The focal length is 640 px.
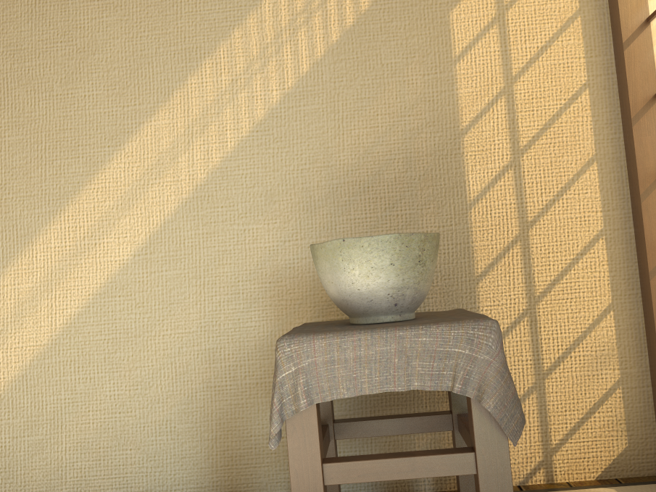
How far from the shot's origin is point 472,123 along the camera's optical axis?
218 cm

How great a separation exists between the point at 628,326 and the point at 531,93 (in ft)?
2.76

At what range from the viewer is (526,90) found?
7.13 feet

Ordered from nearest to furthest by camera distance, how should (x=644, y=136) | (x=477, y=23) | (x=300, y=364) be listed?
(x=300, y=364) < (x=644, y=136) < (x=477, y=23)

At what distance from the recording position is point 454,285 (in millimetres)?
2153

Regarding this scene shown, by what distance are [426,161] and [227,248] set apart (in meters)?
0.74

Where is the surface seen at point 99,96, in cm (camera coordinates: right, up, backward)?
(-80, 53, -228)

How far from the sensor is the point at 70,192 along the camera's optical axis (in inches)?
89.1

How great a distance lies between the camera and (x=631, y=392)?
82.4 inches

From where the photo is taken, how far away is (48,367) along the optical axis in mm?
2234

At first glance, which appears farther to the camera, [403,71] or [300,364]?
[403,71]

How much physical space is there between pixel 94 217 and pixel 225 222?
0.46m

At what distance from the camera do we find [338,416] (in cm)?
215

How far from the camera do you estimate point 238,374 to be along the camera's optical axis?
7.17ft

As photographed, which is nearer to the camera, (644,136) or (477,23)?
(644,136)

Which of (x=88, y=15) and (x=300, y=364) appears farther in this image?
(x=88, y=15)

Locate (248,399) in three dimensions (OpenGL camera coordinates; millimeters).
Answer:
(-268, -521, -2181)

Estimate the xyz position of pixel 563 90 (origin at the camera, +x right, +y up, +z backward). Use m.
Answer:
(0.80, 0.53, -2.16)

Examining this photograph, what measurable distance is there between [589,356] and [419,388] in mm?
899

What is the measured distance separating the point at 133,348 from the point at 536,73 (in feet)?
5.47

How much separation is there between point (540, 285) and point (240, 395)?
1.08 m

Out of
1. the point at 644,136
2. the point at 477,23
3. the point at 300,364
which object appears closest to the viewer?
the point at 300,364

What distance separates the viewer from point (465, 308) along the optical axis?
2.15 meters
